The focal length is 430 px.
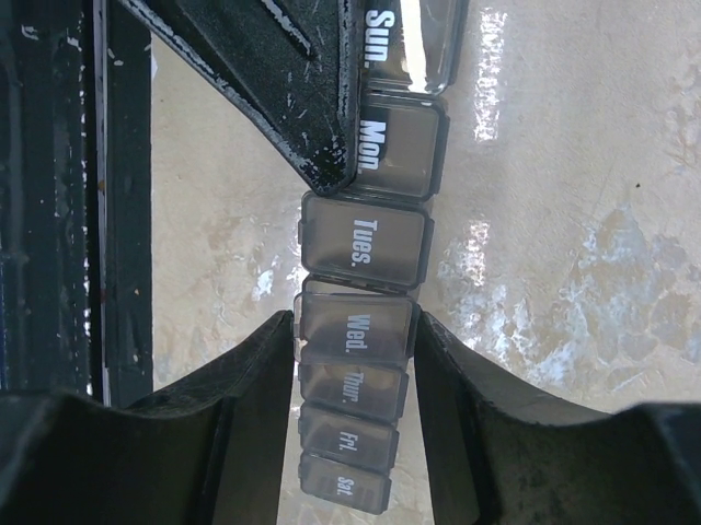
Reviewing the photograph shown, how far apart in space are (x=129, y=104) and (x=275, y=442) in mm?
236

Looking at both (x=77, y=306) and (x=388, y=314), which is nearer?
(x=388, y=314)

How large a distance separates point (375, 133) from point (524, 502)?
3.52 inches

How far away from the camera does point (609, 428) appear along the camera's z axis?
0.135 ft

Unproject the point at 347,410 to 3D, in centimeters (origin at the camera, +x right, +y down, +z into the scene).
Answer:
(-0.4, 5.0, 15.3)

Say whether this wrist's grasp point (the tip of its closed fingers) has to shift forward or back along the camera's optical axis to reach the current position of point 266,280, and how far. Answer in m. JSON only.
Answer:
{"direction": "forward", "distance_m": 0.104}

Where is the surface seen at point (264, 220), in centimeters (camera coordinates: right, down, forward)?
(-5.5, -2.8, 25.0)

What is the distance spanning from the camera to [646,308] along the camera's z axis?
22.7 cm

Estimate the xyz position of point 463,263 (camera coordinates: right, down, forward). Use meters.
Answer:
(0.057, -0.003, 0.237)

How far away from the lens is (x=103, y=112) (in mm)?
259

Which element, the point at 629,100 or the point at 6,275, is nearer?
the point at 629,100

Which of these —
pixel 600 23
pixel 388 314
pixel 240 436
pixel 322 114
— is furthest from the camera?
pixel 600 23

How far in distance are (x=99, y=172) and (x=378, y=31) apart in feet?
0.754

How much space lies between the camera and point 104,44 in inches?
10.02

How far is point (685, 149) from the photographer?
0.712 feet

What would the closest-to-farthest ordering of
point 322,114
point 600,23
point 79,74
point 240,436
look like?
point 240,436, point 322,114, point 600,23, point 79,74

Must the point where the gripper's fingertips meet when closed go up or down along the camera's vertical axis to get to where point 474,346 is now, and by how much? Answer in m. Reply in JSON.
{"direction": "down", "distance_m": 0.025}

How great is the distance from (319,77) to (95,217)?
0.224 metres

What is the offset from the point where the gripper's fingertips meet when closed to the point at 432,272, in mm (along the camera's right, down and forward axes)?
(42, -16, 90)

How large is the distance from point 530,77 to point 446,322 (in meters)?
0.138

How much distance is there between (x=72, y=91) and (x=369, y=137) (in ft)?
0.773

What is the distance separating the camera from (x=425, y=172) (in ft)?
0.384

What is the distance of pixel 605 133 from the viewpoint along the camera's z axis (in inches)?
8.71

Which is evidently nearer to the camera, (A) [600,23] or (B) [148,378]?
(A) [600,23]

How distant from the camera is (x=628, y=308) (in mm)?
228

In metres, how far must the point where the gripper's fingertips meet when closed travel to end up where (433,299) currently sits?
0.101

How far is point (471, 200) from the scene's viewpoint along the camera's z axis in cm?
23.3
